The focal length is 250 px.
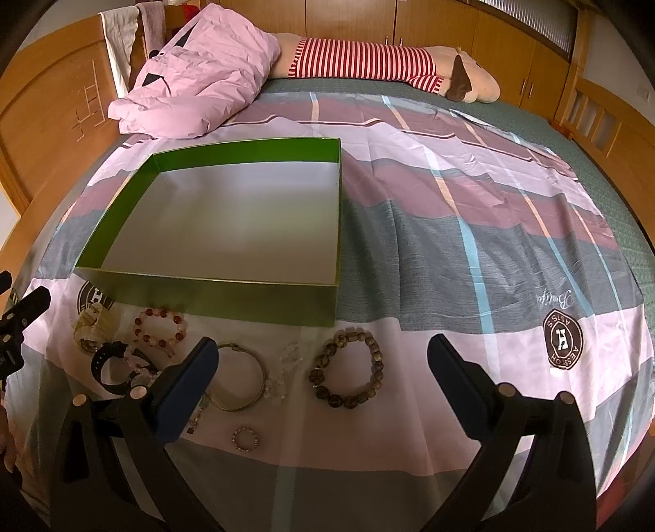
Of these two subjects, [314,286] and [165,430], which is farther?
[314,286]

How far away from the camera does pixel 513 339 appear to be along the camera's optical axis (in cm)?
20.4

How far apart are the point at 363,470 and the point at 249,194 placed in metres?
0.340

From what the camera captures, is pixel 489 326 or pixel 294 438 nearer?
pixel 294 438

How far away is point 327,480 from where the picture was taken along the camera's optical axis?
14.2 cm

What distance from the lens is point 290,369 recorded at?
198 millimetres

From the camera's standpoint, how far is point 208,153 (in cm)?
29.4

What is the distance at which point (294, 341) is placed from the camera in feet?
0.697

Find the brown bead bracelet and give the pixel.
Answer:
(348, 370)

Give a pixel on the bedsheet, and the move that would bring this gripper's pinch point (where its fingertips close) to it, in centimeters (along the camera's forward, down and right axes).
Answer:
[470,228], offset (16.1, -8.6, 19.2)

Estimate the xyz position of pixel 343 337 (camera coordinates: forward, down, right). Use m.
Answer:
(0.214, 0.062, 0.017)

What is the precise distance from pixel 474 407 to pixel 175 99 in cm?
67.4

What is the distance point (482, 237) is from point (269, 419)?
1.036 ft

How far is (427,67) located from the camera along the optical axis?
643 millimetres

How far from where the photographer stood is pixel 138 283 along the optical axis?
7.14 inches

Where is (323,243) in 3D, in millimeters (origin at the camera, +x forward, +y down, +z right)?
(273, -25, -1)

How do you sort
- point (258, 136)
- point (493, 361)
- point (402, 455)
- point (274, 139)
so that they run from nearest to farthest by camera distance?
point (402, 455), point (493, 361), point (274, 139), point (258, 136)

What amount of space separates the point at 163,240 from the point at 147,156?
0.329 meters

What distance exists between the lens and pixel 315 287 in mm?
161
